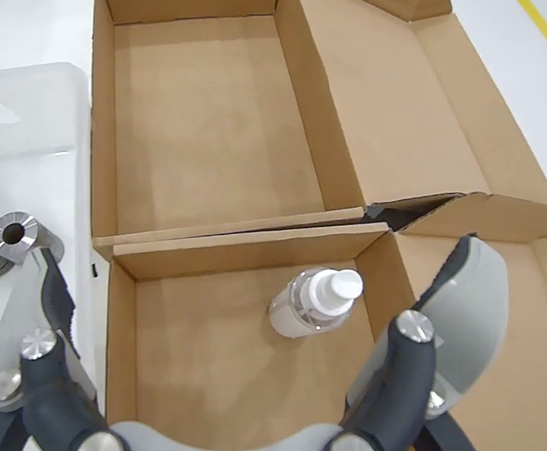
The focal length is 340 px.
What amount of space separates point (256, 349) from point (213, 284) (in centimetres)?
6.7

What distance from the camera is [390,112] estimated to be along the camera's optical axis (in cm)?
35.1

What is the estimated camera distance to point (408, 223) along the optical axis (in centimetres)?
27.5

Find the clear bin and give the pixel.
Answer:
(77, 99)

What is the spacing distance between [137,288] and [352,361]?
0.197 m

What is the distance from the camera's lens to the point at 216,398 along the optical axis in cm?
26.9

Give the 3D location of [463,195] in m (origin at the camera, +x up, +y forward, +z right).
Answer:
(0.020, 0.251, 0.133)

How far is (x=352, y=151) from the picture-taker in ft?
0.972

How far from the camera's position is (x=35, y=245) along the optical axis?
0.819 feet

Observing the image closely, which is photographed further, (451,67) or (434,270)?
(451,67)

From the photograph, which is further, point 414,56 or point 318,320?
point 414,56

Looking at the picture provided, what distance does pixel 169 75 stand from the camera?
0.383 meters

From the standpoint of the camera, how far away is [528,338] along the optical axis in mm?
307

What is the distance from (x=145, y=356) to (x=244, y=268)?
111 mm

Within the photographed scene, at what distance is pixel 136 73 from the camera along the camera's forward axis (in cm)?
37.7

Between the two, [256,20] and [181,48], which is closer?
[181,48]

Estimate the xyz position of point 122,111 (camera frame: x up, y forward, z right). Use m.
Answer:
(0.124, 0.357, -0.166)

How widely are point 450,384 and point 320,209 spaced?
261 mm
